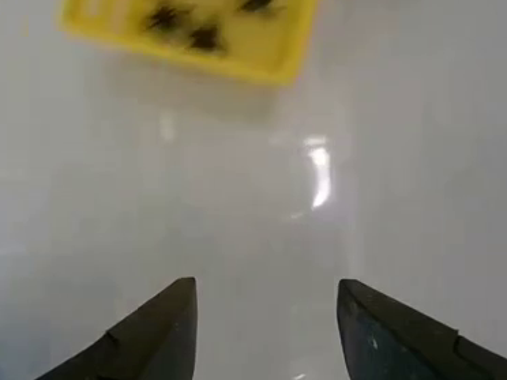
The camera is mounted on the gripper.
| Up/down to aim the gripper at the yellow basket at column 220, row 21 (camera frame) | up |
| the yellow basket lateral side vs the fingertips | left |
